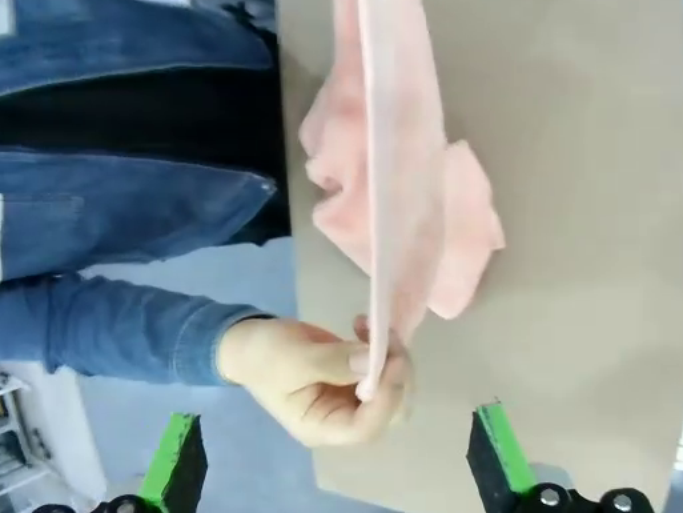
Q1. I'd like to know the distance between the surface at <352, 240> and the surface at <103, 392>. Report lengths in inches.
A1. Around 111.4 inches.

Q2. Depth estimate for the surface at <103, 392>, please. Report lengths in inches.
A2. The camera is 112.2 inches from the surface at <103, 392>.

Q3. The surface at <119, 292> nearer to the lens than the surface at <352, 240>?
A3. yes

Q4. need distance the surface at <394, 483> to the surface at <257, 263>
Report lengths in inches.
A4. Approximately 53.3 inches.

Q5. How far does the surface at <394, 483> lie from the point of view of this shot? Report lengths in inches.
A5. It's 29.0 inches away.

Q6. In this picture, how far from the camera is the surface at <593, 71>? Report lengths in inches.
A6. Close to 19.8 inches.

